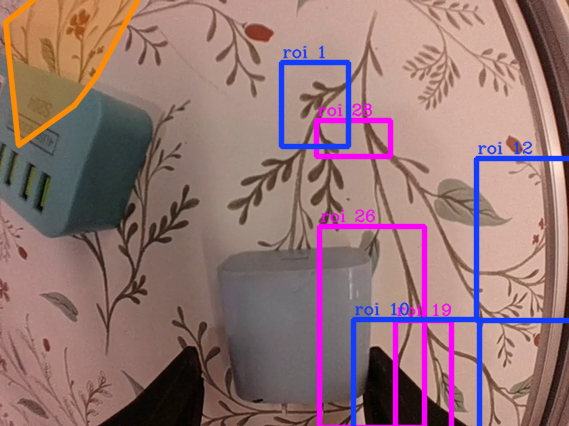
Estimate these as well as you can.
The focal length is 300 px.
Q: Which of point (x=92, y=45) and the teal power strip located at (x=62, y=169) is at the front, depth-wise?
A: teal power strip located at (x=62, y=169)
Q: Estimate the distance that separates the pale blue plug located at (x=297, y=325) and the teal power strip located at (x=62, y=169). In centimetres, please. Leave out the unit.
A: 8.1
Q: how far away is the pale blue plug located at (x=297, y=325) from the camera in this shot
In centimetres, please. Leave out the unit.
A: 7.4
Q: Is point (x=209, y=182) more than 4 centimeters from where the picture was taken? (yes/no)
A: Yes
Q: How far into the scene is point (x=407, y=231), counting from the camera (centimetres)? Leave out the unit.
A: 9.6
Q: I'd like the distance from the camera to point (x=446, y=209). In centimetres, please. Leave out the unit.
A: 9.4
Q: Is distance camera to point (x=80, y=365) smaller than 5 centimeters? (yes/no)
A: No
